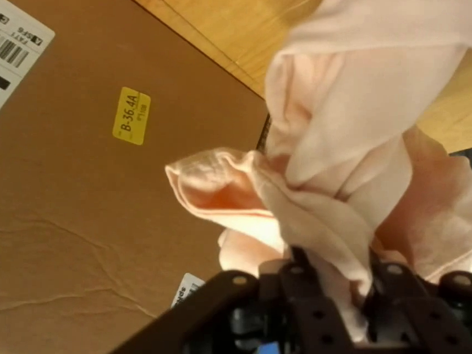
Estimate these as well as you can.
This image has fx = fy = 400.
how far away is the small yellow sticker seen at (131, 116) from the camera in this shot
The distance from the camera to the small yellow sticker seen at (131, 116) is 34.2 centimetres.
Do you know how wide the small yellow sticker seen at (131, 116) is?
Measured across, the small yellow sticker seen at (131, 116) comes to 2.8 centimetres.
